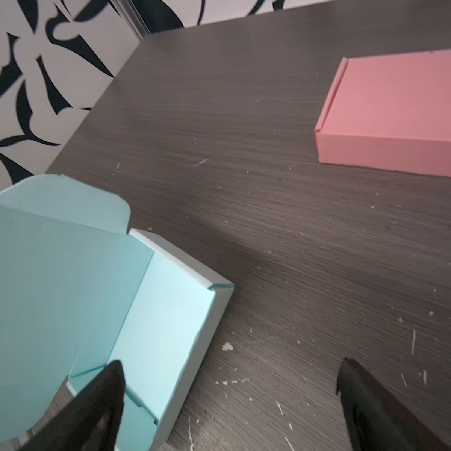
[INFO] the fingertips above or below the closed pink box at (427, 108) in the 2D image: below
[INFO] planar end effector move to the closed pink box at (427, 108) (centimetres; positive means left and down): -16.3, -7.6
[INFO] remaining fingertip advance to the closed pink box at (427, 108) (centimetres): 17.5
